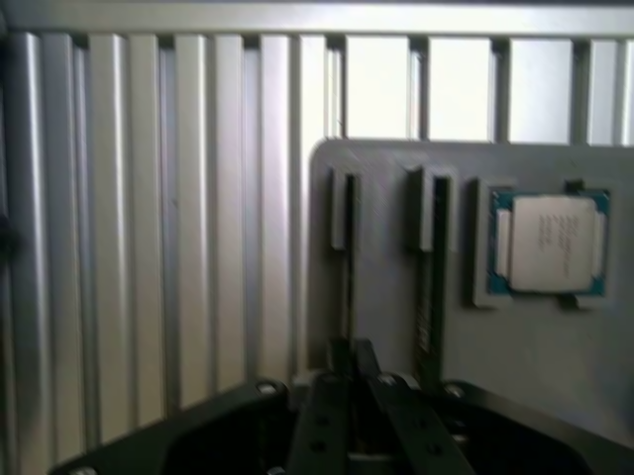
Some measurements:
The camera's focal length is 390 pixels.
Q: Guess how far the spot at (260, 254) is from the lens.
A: Approximately 191 mm
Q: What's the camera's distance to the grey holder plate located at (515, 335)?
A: Approximately 184 mm
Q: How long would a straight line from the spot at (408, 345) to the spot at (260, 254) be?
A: Approximately 83 mm
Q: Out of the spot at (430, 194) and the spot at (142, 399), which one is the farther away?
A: The spot at (142, 399)
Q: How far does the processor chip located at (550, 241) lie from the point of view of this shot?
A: Approximately 167 mm
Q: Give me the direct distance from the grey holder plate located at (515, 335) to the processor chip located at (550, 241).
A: Approximately 48 mm
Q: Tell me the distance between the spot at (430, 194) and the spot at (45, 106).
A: Approximately 185 mm
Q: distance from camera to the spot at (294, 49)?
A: Approximately 187 mm
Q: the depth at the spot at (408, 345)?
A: Approximately 184 mm
